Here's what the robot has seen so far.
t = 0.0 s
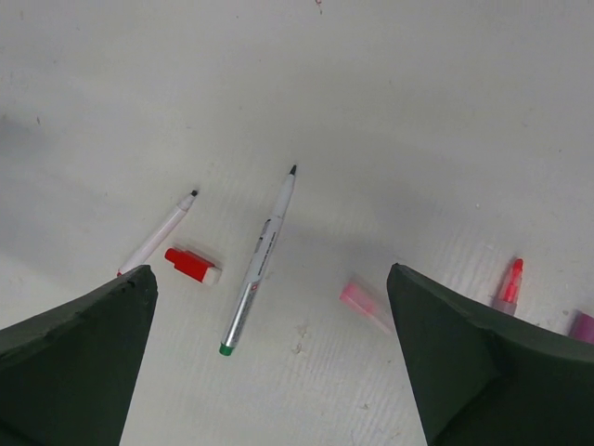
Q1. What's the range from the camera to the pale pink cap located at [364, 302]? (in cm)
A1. 25.2 cm

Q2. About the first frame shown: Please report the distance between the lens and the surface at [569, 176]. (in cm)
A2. 23.5 cm

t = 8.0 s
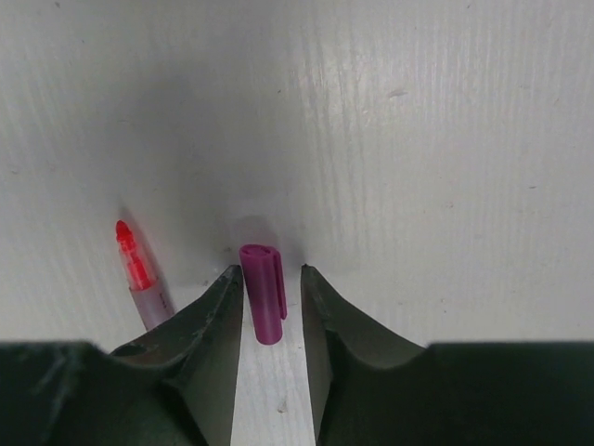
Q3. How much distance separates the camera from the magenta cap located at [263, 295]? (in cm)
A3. 14.9 cm

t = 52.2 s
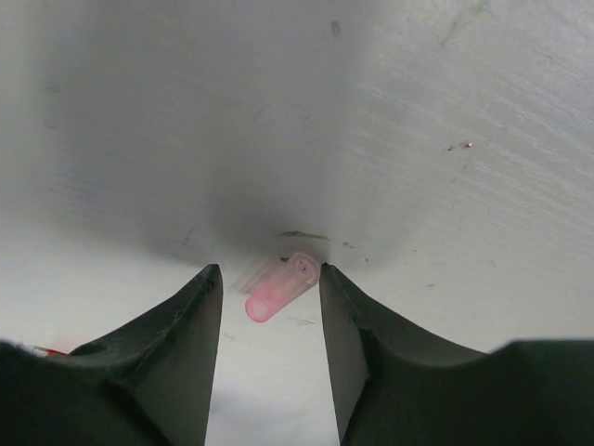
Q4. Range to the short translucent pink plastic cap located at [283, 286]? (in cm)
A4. 15.7 cm

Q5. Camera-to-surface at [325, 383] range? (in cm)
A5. 25.8 cm

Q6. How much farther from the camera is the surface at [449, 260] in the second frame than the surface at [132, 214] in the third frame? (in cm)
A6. 3.3 cm

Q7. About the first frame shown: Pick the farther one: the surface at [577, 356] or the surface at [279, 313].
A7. The surface at [279, 313]

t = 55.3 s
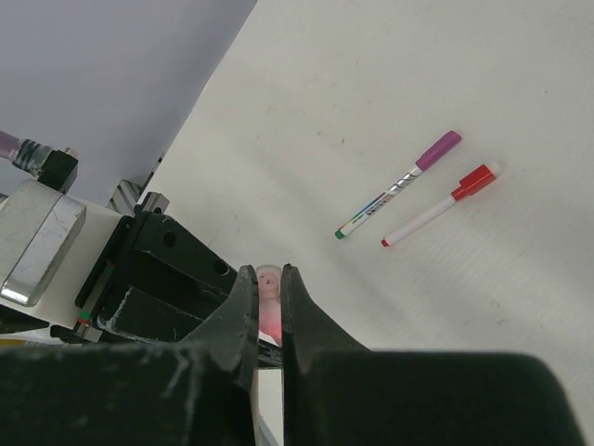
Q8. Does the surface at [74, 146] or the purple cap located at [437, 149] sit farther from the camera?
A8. The surface at [74, 146]

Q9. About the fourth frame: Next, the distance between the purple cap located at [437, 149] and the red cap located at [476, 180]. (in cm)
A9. 4.6 cm

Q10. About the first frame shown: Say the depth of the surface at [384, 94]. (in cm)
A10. 25.7 cm

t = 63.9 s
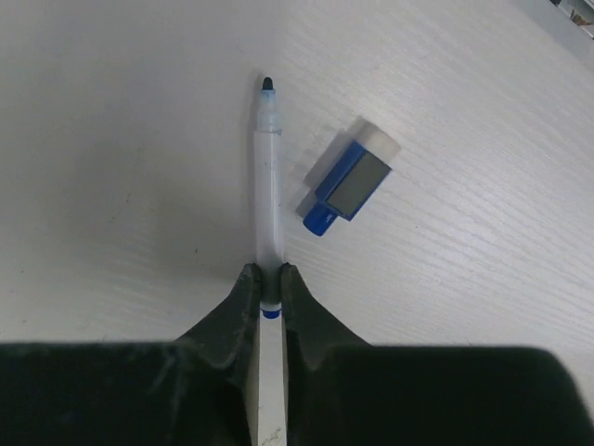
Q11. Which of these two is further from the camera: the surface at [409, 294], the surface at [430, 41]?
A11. The surface at [409, 294]

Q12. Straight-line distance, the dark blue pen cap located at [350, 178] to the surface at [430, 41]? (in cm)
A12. 4.8 cm

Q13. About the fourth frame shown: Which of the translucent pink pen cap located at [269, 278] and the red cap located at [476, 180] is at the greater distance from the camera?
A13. The red cap

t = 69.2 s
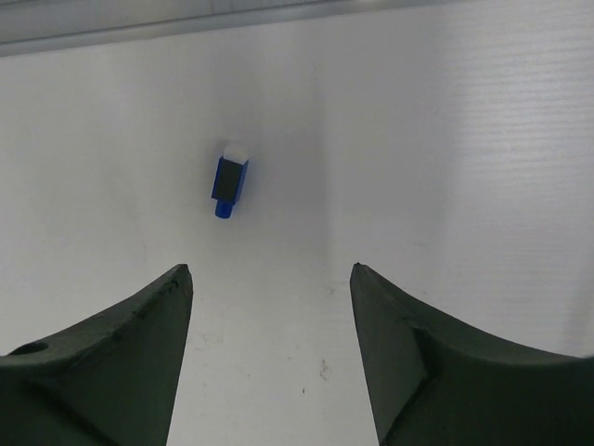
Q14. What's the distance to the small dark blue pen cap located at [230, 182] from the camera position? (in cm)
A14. 20.2 cm

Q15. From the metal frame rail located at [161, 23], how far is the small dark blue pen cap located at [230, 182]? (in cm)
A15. 8.4 cm

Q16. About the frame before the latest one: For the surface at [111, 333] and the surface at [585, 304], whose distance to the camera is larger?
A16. The surface at [585, 304]

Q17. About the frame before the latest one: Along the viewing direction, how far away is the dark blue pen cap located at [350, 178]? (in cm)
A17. 13.4 cm

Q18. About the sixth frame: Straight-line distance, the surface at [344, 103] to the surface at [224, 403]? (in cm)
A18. 22.1 cm

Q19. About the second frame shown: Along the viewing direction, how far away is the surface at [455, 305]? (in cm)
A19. 17.3 cm

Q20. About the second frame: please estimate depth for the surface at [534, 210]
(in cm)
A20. 15.8 cm

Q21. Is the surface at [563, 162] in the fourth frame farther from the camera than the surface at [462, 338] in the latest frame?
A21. Yes

